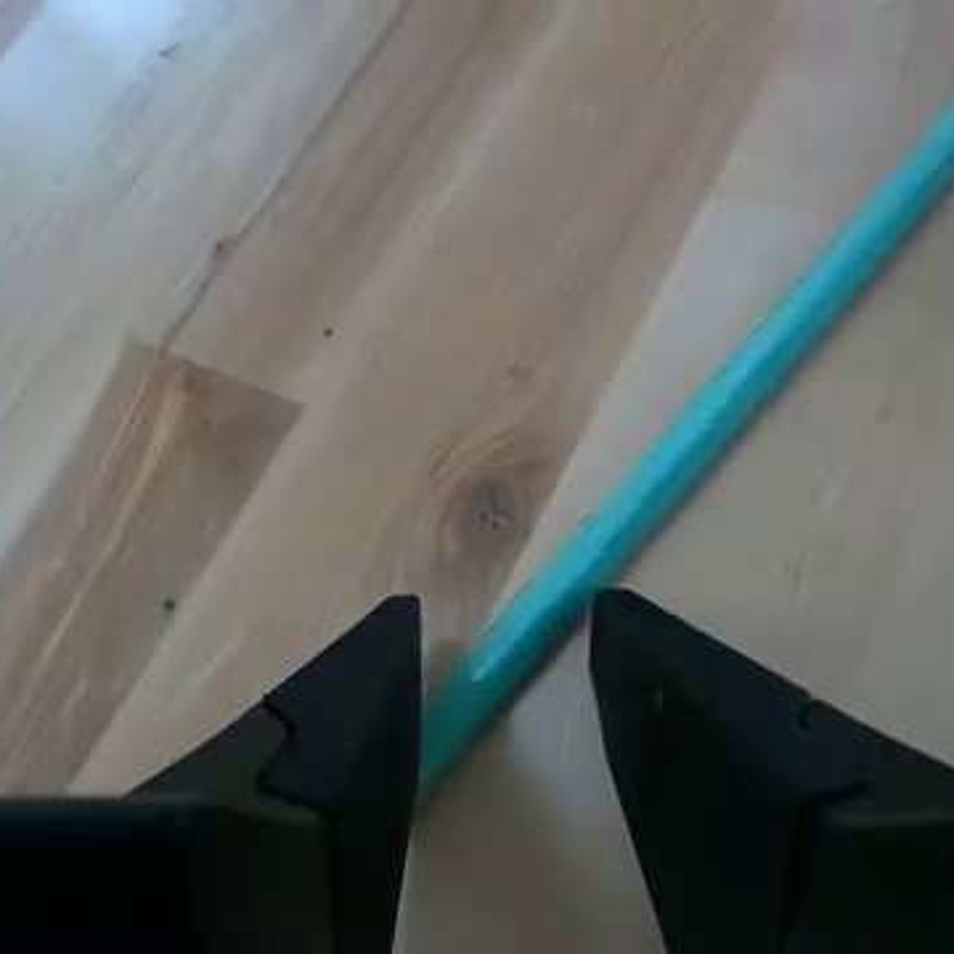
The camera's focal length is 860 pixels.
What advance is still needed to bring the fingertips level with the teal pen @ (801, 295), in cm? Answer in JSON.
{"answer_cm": 2.5}
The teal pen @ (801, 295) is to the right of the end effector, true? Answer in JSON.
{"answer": true}
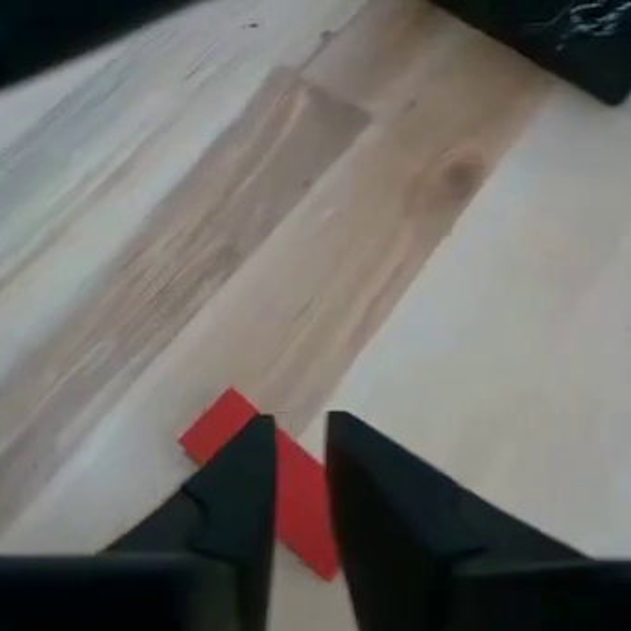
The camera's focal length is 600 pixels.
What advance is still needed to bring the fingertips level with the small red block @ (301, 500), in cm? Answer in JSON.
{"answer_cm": 3.3}
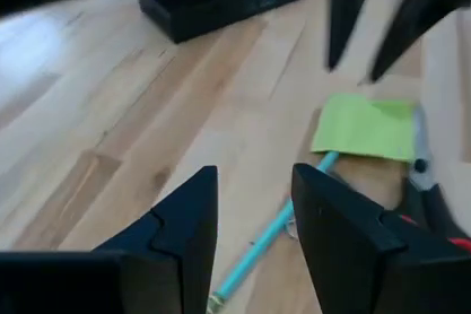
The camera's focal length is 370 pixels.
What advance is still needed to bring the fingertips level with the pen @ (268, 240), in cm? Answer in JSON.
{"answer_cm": 10.1}
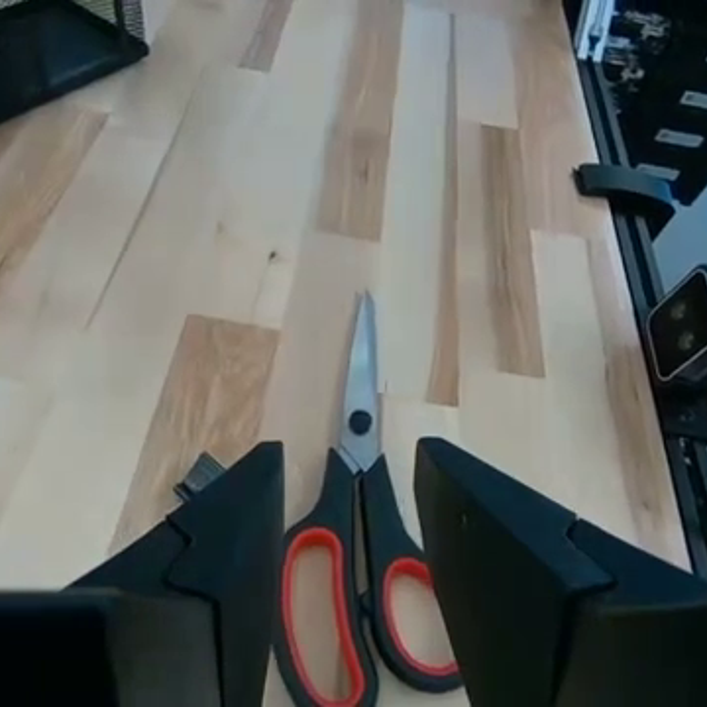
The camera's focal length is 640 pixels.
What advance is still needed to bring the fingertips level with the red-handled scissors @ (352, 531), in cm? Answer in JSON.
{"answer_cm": 11.8}
